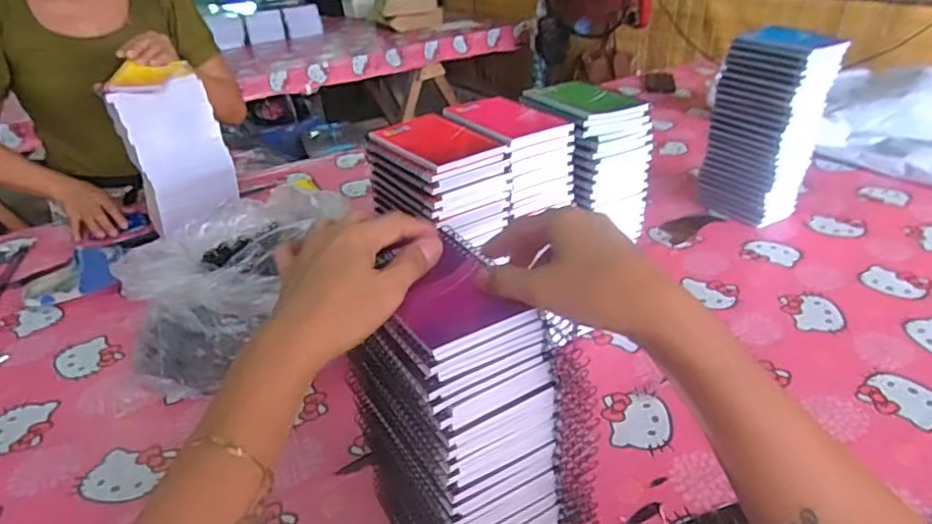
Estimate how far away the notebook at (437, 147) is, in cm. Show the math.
Opposite edges: (368, 135), (505, 150)
Actual size ≈ 13.5 cm
Size in pixels = √((505 − 368)² + (150 − 135)²) = 138 px
Focal length ≈ 620 px
Depth = focal length × actual size / size in pixels = 620 × 13.5 / 138 = 60.7 cm
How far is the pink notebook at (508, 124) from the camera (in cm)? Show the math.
Opposite edges: (465, 103), (572, 140)
Actual size ≈ 11.9 cm
Size in pixels = √((572 − 465)² + (140 − 103)²) = 113 px
Depth = focal length × actual size / size in pixels = 620 × 11.9 / 113 = 65.3 cm
